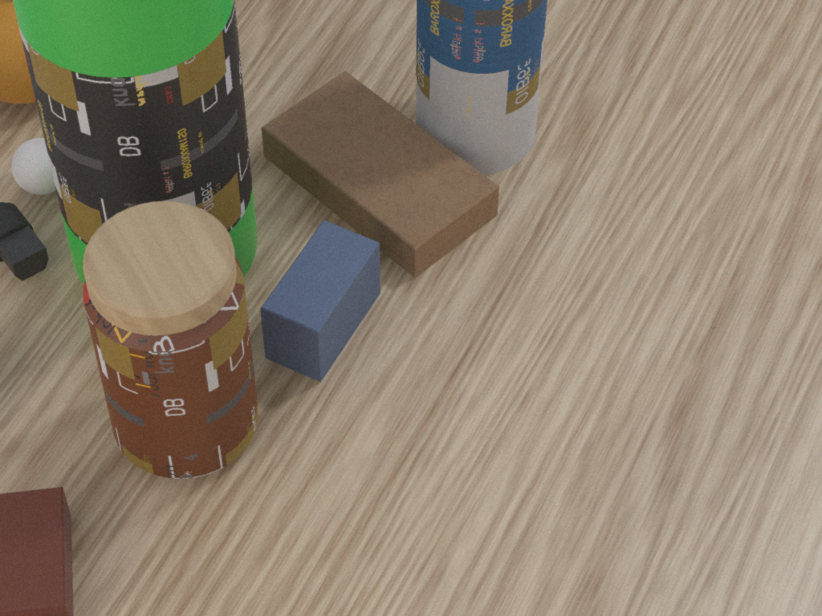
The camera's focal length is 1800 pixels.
Measured from the camera, the surface at (662, 389) is 80.3 centimeters away.
Measured from the camera, the surface at (19, 68) is 86.9 centimeters away.
Measured from the camera, the block near (321, 301) is 78.3 centimeters away.
